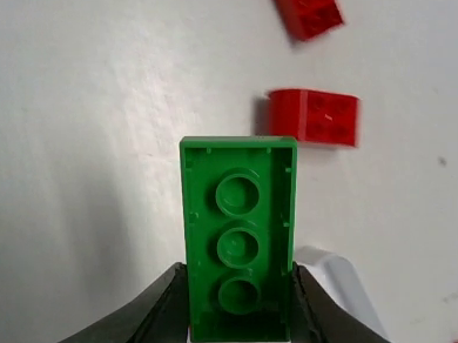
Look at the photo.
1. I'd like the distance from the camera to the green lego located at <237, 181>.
13.0 centimeters
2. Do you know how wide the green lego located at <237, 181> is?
3.0 centimeters
